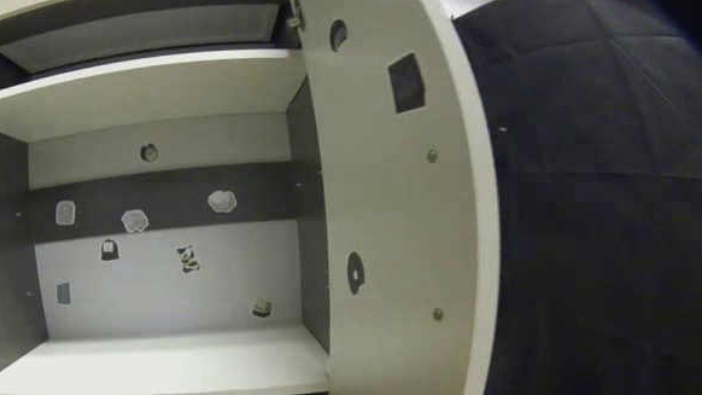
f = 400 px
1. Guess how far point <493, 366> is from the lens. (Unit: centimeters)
96.7 cm.
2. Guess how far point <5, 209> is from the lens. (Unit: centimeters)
42.8 cm.
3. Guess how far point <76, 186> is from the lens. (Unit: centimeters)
55.4 cm.
